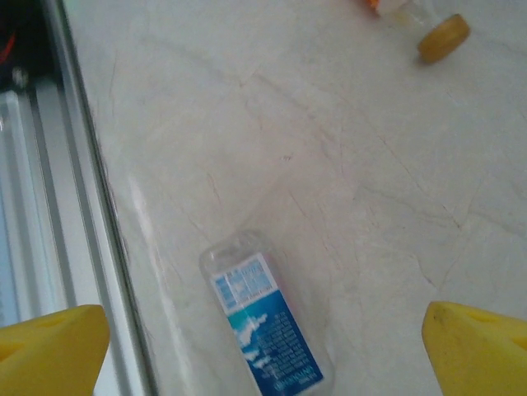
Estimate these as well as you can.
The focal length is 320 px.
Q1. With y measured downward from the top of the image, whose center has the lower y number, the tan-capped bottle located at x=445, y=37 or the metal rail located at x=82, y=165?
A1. The tan-capped bottle

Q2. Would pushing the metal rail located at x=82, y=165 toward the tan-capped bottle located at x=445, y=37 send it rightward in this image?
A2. Yes

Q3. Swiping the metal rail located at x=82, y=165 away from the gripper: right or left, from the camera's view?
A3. Left

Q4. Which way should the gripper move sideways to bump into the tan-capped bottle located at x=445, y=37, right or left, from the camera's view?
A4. Right

